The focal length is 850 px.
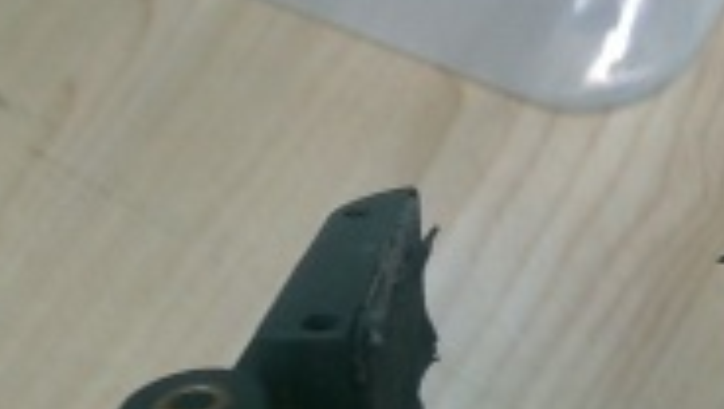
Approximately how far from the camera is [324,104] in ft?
0.72

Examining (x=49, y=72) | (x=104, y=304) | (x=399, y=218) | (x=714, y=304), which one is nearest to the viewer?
(x=399, y=218)

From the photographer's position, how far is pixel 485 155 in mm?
194

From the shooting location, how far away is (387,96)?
0.21 meters

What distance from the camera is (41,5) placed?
10.89 inches

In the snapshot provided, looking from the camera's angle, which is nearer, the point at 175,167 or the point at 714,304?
the point at 714,304

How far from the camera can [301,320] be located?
84mm

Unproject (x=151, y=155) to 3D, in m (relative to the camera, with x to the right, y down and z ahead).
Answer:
(-0.051, -0.012, 0.232)

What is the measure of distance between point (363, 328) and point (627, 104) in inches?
4.88

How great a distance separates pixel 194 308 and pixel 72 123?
73 millimetres

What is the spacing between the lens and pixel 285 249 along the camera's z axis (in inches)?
7.97

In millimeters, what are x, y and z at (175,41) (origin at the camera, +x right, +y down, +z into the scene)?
(-48, -43, 249)

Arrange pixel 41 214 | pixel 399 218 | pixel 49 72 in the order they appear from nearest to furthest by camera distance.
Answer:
pixel 399 218 < pixel 41 214 < pixel 49 72

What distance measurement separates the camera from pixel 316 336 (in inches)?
3.16

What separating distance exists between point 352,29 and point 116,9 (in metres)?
0.08

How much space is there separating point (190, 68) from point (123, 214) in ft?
0.14

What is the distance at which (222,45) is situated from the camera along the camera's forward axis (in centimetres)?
24.1

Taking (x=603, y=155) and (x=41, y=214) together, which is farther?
(x=41, y=214)

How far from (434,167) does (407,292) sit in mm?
102

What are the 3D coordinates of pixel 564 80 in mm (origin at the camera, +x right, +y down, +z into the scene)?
(47, -29, 195)

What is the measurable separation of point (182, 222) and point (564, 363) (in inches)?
3.99

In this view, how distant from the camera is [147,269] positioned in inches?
8.48

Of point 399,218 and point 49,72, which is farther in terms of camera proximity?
point 49,72
